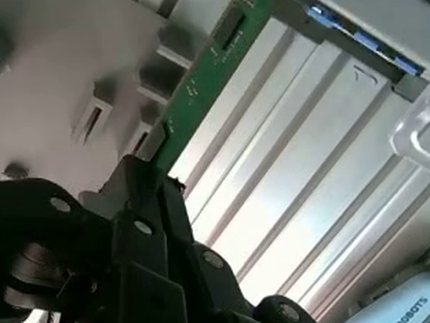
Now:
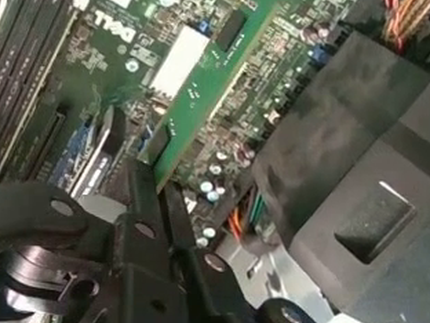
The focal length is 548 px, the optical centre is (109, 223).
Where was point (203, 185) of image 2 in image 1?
out of view
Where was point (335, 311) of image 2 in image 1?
out of view
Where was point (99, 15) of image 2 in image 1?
out of view
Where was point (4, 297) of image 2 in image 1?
moved
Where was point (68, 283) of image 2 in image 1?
moved
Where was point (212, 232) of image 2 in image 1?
out of view
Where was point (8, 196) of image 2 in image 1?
on the gripper
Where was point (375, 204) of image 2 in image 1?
out of view
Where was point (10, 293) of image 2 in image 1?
moved
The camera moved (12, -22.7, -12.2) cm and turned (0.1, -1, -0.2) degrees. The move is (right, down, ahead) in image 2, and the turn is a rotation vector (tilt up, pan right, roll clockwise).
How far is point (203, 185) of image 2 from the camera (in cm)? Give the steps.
Match in image 1: out of view, so can't triangulate
Estimated depth ~ 36.6 cm
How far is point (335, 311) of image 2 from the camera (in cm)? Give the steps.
Match in image 1: out of view, so can't triangulate
Estimated depth ~ 24.4 cm
